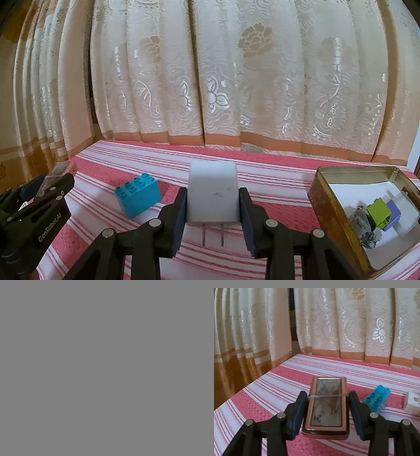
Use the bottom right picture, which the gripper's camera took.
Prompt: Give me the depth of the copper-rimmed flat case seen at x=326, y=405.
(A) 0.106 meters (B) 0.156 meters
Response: A

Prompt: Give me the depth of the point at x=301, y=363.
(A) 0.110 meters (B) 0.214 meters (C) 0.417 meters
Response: C

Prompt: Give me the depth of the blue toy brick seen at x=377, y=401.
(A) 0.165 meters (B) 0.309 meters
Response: A

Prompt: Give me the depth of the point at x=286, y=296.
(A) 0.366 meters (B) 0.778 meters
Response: A

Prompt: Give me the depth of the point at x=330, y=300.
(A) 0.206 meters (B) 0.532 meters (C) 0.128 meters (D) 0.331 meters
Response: D

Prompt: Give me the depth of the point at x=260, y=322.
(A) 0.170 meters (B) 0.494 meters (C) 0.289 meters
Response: B

